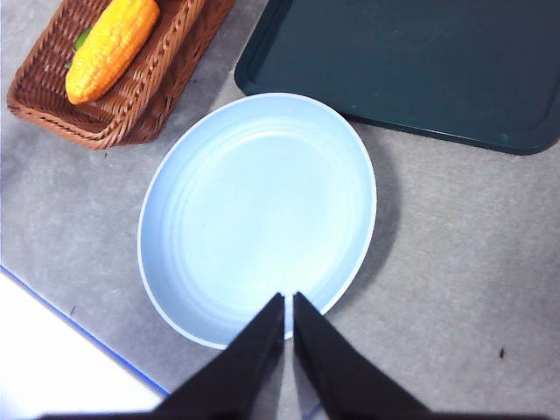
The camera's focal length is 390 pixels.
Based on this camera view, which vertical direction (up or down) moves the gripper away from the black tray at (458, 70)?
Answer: Down
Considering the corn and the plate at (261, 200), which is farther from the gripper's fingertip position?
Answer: The corn
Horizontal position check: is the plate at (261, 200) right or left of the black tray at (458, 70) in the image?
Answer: Left
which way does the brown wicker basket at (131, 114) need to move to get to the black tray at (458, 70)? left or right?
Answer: Right
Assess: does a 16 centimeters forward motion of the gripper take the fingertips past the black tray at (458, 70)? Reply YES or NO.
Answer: NO
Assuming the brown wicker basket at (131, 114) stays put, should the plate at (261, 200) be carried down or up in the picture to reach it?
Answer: Up
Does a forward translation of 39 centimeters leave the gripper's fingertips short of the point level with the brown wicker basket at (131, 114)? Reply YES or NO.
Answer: NO
